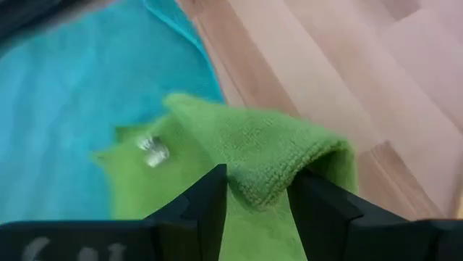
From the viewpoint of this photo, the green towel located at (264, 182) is 9cm away.
